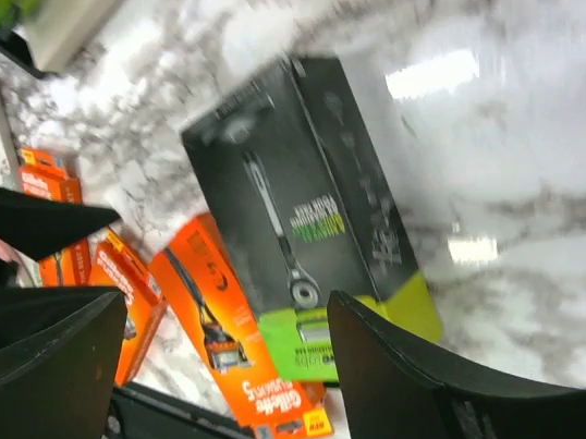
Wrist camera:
<question>If the camera may only move in a straight line, which of the orange pack at pixel <284, 412> or the black Gillette razor pack at pixel <284, 158> is the longer trip to bump?</question>
<answer>the orange pack</answer>
<question>A robot must accept the correct claim about distance to the camera. Which does it accept: the black Gillette razor pack at pixel <284, 158> is nearer or the orange pack at pixel <284, 412> is nearer?</question>
<answer>the black Gillette razor pack is nearer</answer>
